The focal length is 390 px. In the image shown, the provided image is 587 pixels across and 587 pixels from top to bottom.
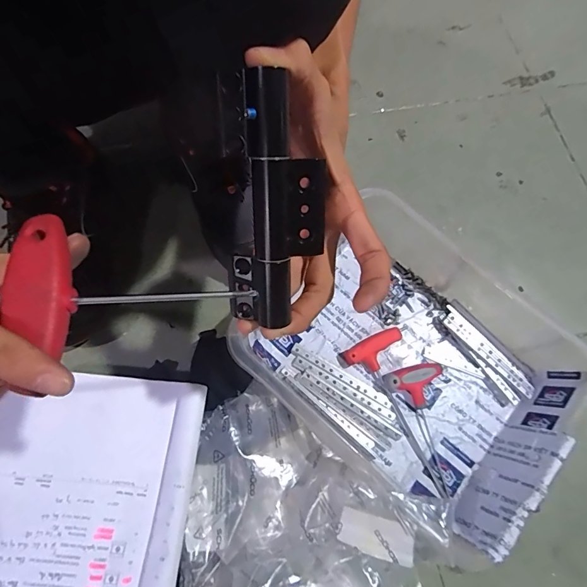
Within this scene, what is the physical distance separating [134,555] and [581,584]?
45.5 centimetres

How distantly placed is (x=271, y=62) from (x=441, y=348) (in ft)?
1.33

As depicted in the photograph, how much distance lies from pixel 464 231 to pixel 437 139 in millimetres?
163

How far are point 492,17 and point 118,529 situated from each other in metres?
0.92

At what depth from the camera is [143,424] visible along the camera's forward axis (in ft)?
1.20

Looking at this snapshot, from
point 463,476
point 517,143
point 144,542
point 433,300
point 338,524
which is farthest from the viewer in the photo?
point 517,143

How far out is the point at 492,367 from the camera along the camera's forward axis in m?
0.47

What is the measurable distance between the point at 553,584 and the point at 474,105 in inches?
25.34

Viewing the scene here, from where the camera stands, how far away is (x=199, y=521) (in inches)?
13.59

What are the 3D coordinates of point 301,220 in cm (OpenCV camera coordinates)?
(0.4, -4.1, 22.0)

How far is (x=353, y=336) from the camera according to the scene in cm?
48.7

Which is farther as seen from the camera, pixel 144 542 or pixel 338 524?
pixel 338 524

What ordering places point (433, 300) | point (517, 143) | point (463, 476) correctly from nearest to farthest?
point (463, 476) < point (433, 300) < point (517, 143)

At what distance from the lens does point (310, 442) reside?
41.9 cm

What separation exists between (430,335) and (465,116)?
0.37m

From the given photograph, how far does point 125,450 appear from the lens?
0.36 m

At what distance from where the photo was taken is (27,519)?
329 millimetres

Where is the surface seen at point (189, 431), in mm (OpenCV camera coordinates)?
(-96, 127, 358)

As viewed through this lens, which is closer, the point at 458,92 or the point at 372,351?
the point at 372,351

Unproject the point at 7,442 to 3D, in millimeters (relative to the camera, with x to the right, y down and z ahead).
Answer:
(-255, 133, 347)

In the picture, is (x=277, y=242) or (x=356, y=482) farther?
(x=356, y=482)

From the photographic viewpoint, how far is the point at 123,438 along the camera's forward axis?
360mm

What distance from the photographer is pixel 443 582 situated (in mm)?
406
